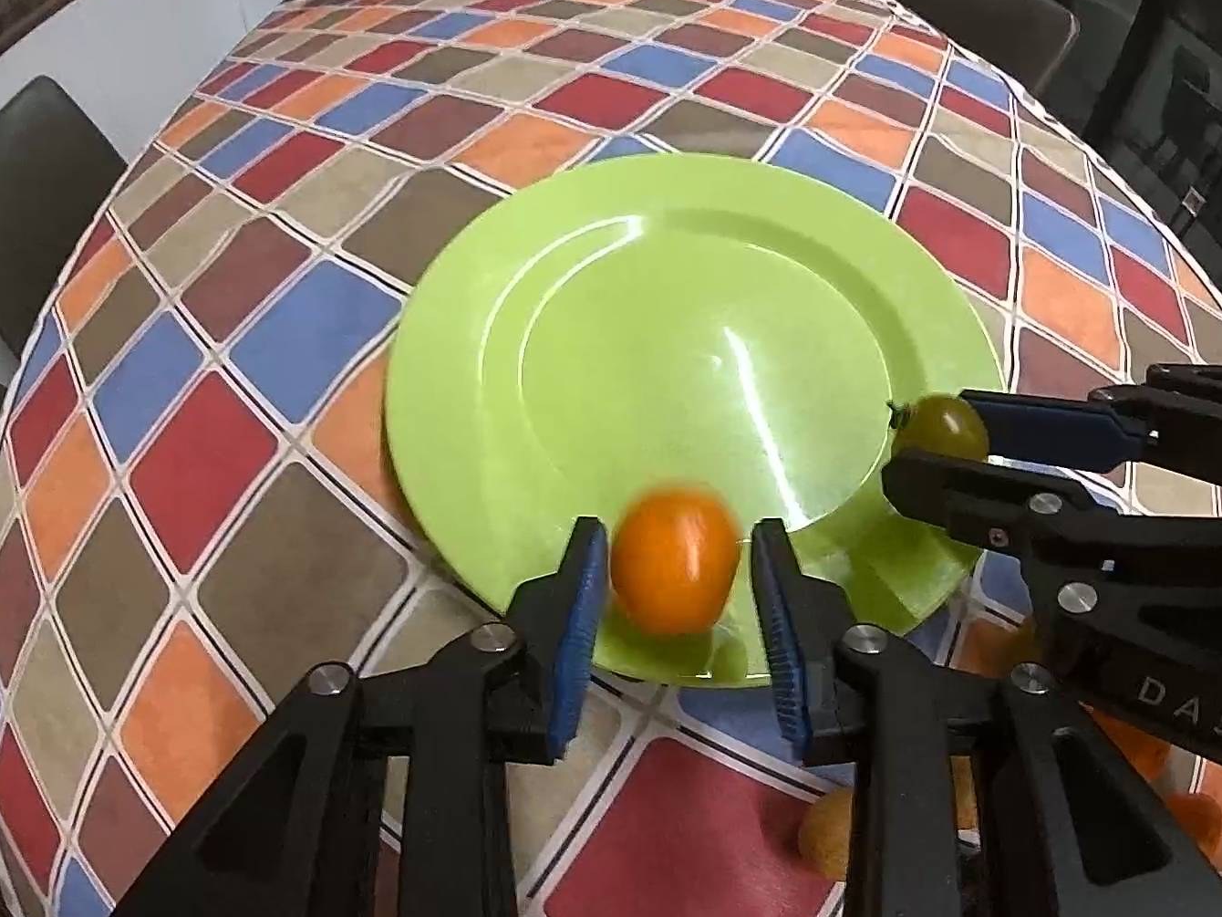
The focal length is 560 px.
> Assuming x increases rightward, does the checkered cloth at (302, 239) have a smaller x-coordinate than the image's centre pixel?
Yes.
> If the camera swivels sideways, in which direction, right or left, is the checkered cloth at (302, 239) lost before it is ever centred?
Right.
